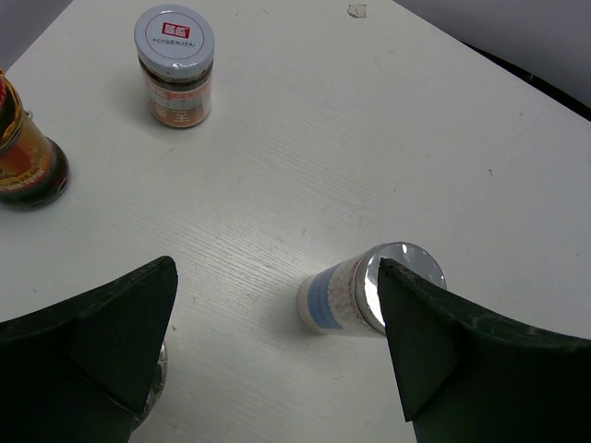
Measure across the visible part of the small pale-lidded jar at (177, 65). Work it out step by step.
Real size: about 5.6 cm
Opposite edges: (140, 65), (211, 65)
Size in the image = 211 - 140 = 71 px
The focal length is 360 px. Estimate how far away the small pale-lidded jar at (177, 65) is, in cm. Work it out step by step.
Distance from the camera = focal length * real size / size in the image = 360 * 5.6 / 71 = 28.4 cm
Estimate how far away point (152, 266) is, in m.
0.129
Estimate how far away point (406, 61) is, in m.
0.461
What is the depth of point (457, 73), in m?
0.477
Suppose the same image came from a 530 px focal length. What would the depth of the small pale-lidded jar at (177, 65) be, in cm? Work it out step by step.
Distance from the camera = focal length * real size / size in the image = 530 * 5.6 / 71 = 41.8 cm
